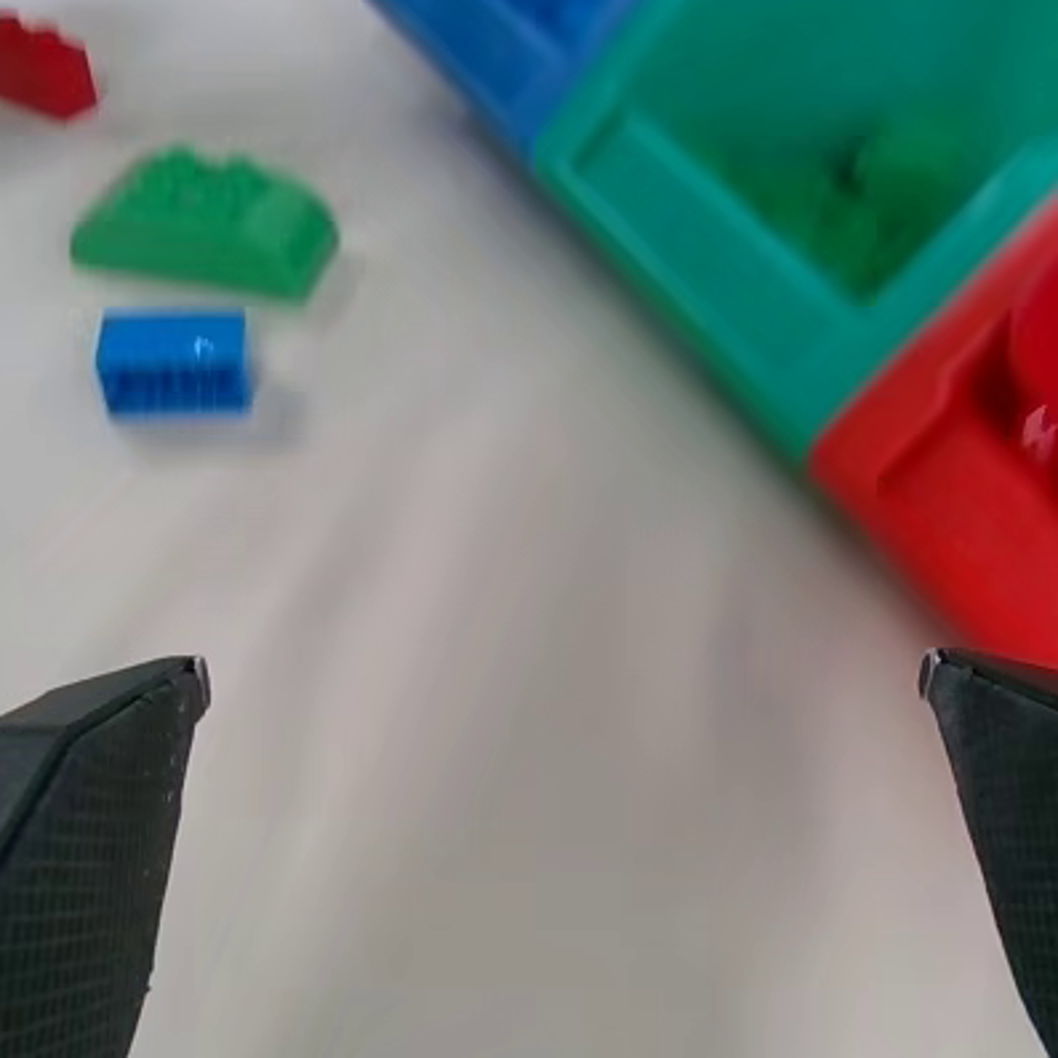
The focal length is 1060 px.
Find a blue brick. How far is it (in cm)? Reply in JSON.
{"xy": [166, 363], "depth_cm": 23.0}
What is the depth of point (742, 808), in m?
0.18
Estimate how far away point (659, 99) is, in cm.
26.0
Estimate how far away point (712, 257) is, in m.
0.23
